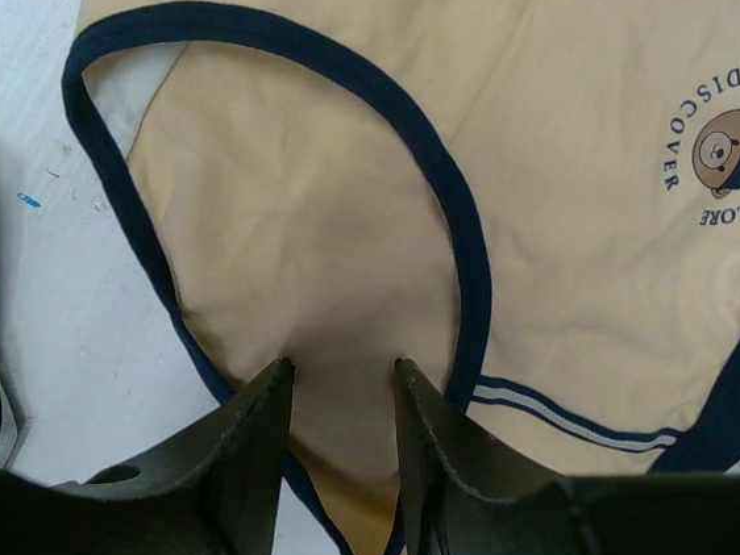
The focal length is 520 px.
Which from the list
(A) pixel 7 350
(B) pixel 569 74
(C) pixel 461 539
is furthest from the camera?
(A) pixel 7 350

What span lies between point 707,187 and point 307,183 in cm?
10.5

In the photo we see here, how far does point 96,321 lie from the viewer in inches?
5.80

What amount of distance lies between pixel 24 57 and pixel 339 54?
0.08 metres

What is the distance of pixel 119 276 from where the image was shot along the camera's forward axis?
144 mm

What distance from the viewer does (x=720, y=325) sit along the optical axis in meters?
0.14

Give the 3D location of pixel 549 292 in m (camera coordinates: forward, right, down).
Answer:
(0.143, 0.050, 0.004)

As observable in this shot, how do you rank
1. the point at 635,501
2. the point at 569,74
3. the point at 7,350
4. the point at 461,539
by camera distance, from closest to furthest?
the point at 635,501 < the point at 461,539 < the point at 569,74 < the point at 7,350

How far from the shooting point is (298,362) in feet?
0.48

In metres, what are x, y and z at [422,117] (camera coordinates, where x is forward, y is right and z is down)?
(0.130, 0.013, -0.041)

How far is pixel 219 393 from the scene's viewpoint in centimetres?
14.9

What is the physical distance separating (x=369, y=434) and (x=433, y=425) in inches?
2.58

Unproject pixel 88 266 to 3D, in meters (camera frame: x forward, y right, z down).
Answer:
(0.143, -0.079, -0.003)

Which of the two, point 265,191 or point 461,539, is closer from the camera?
point 461,539

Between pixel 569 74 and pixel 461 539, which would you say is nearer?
pixel 461 539

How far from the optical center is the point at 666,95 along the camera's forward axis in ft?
0.42

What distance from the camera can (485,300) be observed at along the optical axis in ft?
0.47

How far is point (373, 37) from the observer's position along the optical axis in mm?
125

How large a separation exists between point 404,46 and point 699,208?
8.9 centimetres

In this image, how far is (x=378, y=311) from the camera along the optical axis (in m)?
0.14

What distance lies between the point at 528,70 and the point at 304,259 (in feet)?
0.25

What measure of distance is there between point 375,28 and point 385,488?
0.432ft
